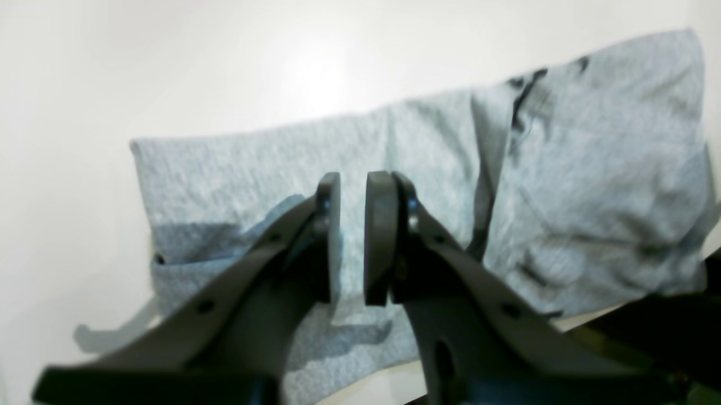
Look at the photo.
Is it more than 0.098 m from the camera to the spot at pixel x=152, y=148? (yes/no)
Answer: Yes
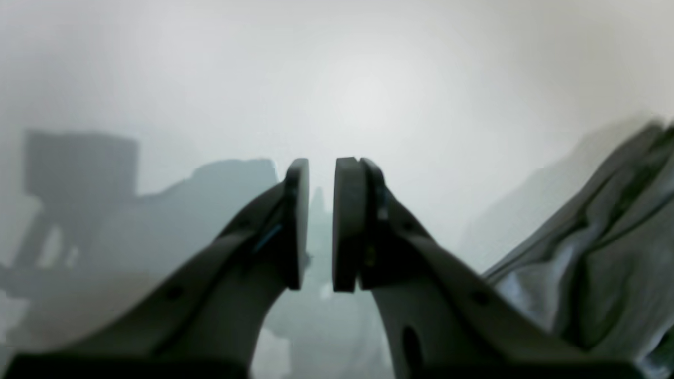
Is it more than 0.12 m from the camera to the T-shirt at x=614, y=241? (yes/no)
Answer: Yes
